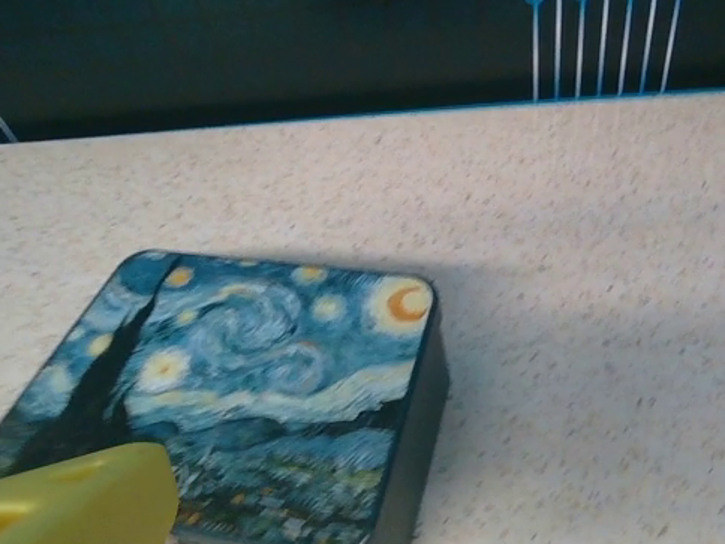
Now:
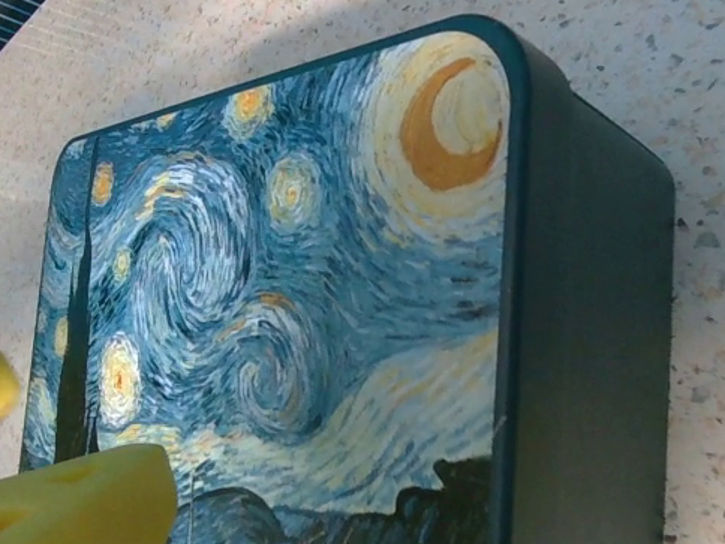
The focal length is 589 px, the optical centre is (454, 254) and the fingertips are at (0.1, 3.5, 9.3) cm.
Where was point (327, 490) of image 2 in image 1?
[320, 413]
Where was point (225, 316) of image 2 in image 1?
[272, 347]
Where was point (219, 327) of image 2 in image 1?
[265, 351]
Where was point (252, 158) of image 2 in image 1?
[308, 291]
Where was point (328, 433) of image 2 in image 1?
[327, 392]
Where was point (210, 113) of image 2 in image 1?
[283, 269]
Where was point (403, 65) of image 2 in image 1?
[393, 282]
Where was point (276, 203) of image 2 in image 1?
[318, 310]
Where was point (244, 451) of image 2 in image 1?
[269, 401]
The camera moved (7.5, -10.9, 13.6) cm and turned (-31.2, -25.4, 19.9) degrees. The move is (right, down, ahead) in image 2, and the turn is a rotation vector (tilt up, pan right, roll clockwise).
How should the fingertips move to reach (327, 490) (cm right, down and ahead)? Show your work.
In image 1: (320, 413)
Lens distortion: small
Corrected for the turn = (320, 413) rotated by (31.2, 25.4, -19.9) degrees = (592, 74)
Shift in y = 74 − 490 = -416 px
Pixels from centre = 74 − 254 = -180 px
Depth = (focal length × move down − pixels from centre × move ahead) / shift = (589 × (-10.9) − (-180) × 13.6) / (-416) = (-6420.1 − (-2448)) / (-416) = -3972.1 / (-416) = 9.5 cm
Right of the camera = (x − centre x) × depth / focal length = (327 − 454) × 9.5 / 589 = -2.0 cm
Down from the camera = (y − centre y) × depth / focal length = (490 − 254) × 9.5 / 589 = 3.8 cm
Offset = (right, down, depth) − fingertips = (-2.0, 3.8, 9.5) − (0.1, 3.5, 9.3) = (-2.1, 0.3, 0.2) cm
Between the fingers? maybe
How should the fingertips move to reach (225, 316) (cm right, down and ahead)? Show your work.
In image 1: (272, 347)
Lens distortion: small
Corrected for the turn = (272, 347) rotated by (31.2, 25.4, -19.9) degrees = (523, 29)
Shift in x = 523 − 225 = 298 px
Pixels from centre = 523 − 454 = 69 px
Depth = (focal length × move right − pixels from centre × move ahead) / shift = (589 × 7.5 − 69 × 13.6) / 298 = (4417.5 − 938.4) / 298 = 3479.1 / 298 = 11.7 cm
Right of the camera = (x − centre x) × depth / focal length = (225 − 454) × 11.7 / 589 = -4.5 cm
Down from the camera = (y − centre y) × depth / focal length = (316 − 254) × 11.7 / 589 = 1.2 cm
Offset = (right, down, depth) − fingertips = (-4.5, 1.2, 11.7) − (0.1, 3.5, 9.3) = (-4.6, -2.3, 2.4) cm
Between the fingers? no
